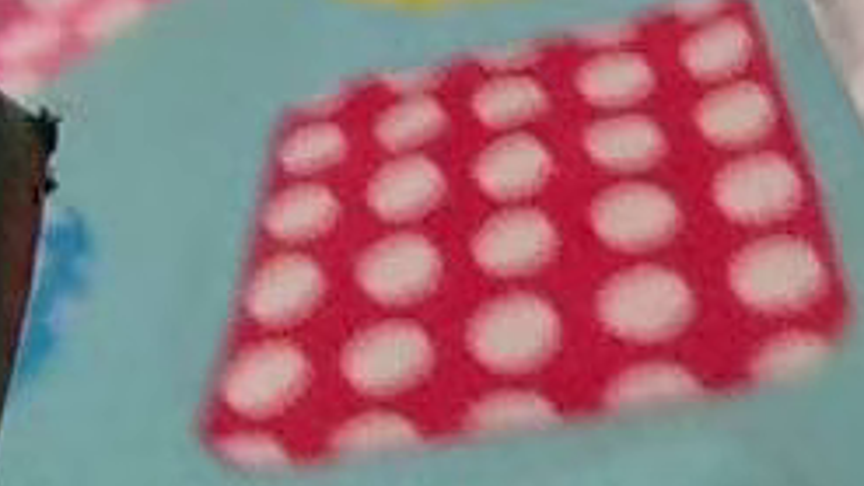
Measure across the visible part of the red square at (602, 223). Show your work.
Physical size ≈ 13.3 cm
Edge pixels: (235, 312), (810, 173)
Apparent size = √((810 − 235)² + (312 − 173)²) = 592 px
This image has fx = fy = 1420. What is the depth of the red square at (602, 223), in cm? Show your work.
Distance from the camera = focal length × physical size ÷ apparent size = 1420 × 13.3 ÷ 592 = 31.9 cm
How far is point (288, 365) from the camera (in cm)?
30.8
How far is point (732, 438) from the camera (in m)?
0.251
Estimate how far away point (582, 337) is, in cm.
28.8
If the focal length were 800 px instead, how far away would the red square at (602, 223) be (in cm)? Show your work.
Distance from the camera = focal length × physical size ÷ apparent size = 800 × 13.3 ÷ 592 = 18.0 cm
